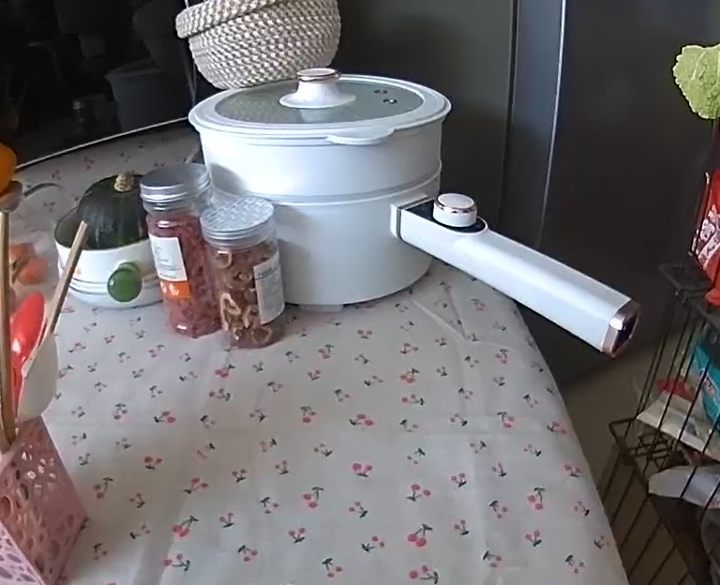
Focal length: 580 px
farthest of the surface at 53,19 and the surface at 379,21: surface at 379,21
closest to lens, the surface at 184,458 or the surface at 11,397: surface at 11,397
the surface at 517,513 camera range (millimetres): 345
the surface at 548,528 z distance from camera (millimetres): 334
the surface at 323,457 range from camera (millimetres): 388
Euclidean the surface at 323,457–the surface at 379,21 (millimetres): 663
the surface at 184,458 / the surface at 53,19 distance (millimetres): 532
